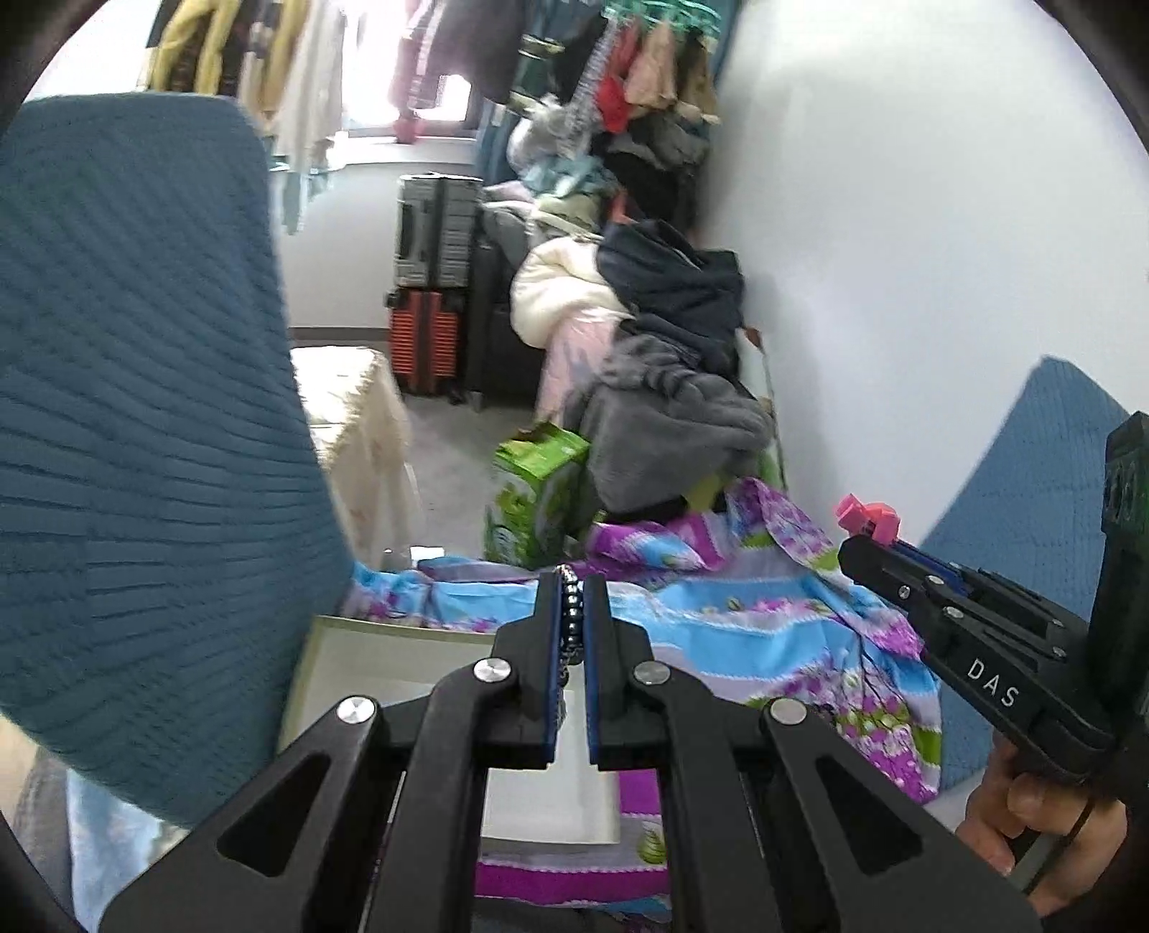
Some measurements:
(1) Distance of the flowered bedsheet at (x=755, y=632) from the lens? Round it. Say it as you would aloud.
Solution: fifty centimetres
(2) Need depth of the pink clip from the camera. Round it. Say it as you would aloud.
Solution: fifteen centimetres
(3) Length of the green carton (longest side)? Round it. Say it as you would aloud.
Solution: thirty-one centimetres
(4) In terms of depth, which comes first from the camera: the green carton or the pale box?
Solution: the pale box
